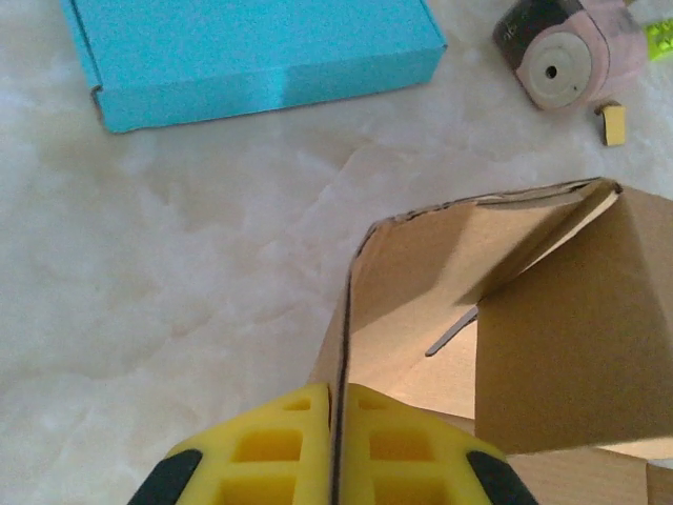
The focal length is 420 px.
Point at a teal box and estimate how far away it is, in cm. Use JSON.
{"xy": [166, 62], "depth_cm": 19.1}
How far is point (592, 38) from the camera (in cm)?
25.4
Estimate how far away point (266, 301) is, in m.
0.201
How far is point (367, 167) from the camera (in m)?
0.241
